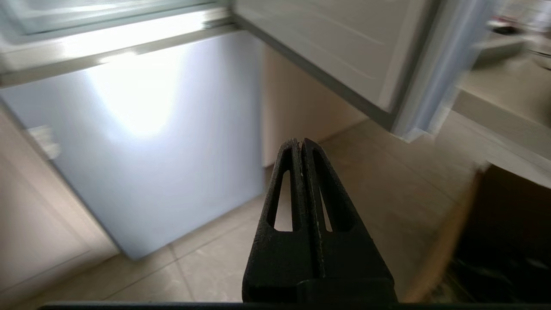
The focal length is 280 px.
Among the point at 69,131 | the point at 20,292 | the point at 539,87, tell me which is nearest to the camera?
the point at 539,87

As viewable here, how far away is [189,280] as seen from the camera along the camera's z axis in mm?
1041

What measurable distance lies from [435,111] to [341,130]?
44.49 inches

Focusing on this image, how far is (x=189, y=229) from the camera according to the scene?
1.132m

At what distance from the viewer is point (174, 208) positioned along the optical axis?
1.010 meters

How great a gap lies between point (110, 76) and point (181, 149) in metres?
0.300

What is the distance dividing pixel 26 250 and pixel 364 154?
1439mm

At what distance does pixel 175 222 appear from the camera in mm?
1059

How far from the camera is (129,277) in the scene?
3.424 ft

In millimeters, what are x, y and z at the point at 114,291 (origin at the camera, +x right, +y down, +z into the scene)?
(-590, 497, 1009)

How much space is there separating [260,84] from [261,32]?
24.6 cm

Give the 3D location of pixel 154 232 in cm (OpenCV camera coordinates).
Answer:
(-44.6, 28.3, 102.2)

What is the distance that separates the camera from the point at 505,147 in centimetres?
153.3

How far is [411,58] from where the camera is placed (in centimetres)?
37.1

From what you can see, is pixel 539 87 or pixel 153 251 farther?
pixel 153 251

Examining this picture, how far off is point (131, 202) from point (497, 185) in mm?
1202

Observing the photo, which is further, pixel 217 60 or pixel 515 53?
pixel 217 60

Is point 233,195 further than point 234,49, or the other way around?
point 233,195

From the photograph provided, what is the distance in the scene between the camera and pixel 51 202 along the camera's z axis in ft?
2.661

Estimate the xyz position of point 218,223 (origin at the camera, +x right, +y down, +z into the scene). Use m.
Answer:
(-0.249, 0.294, 1.205)

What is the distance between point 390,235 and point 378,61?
0.960 meters

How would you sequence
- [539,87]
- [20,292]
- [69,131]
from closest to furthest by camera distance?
[539,87] < [69,131] < [20,292]

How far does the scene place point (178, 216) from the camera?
1049 millimetres
